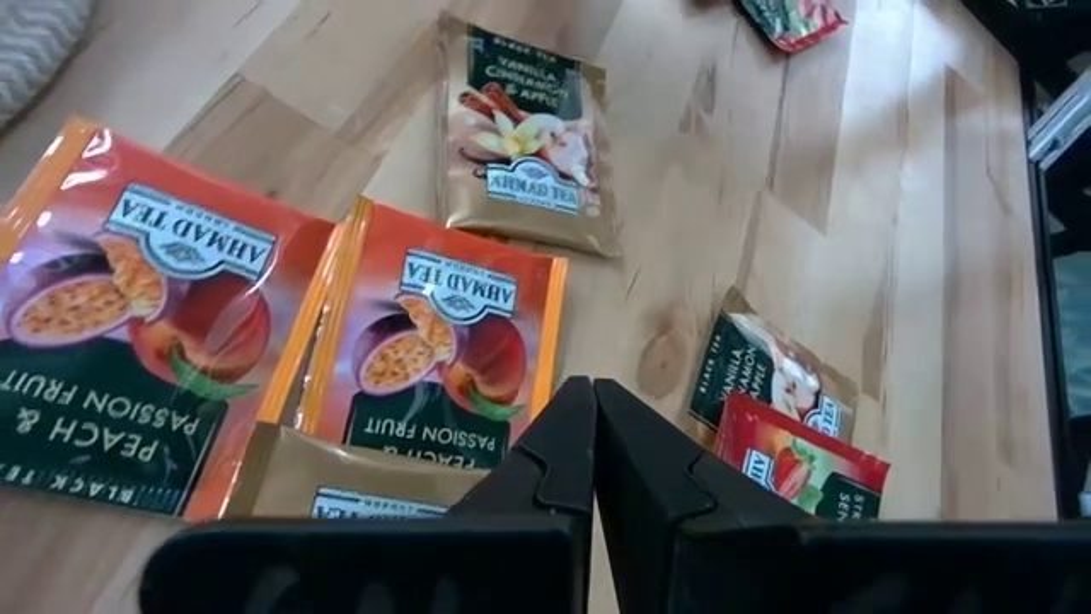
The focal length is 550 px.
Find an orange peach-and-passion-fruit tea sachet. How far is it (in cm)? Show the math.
Location: (430, 381)
Edge pixels: (328, 314), (551, 378)
Apparent size = √((551 − 328)² + (378 − 314)²) = 232 px
True size ≈ 6.3 cm
Distance from the camera = focal length × true size / apparent size = 550 × 6.3 / 232 = 14.9 cm
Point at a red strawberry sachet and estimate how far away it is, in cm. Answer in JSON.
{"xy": [824, 474], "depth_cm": 19.3}
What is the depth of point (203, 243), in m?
0.128
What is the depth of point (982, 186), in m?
0.346
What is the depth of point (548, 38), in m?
0.204
